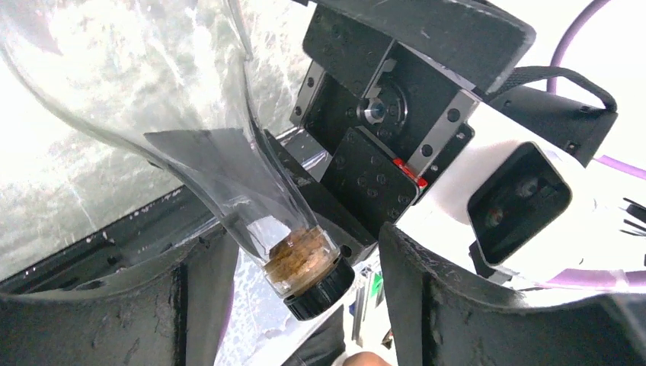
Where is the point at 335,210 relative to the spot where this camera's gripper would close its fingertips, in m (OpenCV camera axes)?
(0.013, -0.004, 0.029)

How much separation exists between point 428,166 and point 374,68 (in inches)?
2.09

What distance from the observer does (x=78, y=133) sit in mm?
243

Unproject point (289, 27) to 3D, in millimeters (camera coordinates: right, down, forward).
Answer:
(-34, -161, 334)

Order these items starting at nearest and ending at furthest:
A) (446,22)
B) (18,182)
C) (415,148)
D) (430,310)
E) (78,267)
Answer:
(430,310) < (446,22) < (415,148) < (18,182) < (78,267)

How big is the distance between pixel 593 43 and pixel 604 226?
2.296ft

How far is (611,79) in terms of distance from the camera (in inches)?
24.01

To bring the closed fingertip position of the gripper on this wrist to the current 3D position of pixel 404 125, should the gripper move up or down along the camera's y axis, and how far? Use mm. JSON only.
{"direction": "up", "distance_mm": 47}

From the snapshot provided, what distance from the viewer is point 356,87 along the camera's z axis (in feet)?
0.533

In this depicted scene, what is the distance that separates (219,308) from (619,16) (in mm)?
783

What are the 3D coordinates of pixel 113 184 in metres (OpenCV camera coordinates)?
(-0.180, -0.001, 0.281)

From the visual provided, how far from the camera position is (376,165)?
164 mm

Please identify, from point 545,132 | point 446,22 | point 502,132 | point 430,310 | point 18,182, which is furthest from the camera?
point 18,182

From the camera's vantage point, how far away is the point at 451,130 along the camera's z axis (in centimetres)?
14.3

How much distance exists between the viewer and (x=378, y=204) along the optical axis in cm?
16.9

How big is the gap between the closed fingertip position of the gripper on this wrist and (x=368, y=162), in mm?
45

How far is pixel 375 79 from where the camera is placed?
15.7cm

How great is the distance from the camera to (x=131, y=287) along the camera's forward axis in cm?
7.1

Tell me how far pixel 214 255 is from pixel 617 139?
0.833 m

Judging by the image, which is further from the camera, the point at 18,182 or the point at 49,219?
the point at 49,219

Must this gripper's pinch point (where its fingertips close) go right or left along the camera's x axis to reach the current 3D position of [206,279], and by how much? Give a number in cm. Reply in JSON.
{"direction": "left", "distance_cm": 3.1}

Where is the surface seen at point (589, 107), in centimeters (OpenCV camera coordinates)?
(15.3, -4.5, 18.7)

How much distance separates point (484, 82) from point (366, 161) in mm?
68

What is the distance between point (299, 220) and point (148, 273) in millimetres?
55

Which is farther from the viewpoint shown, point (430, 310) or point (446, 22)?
point (446, 22)

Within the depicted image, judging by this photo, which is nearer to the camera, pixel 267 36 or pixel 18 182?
pixel 18 182

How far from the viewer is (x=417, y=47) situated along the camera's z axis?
0.118m
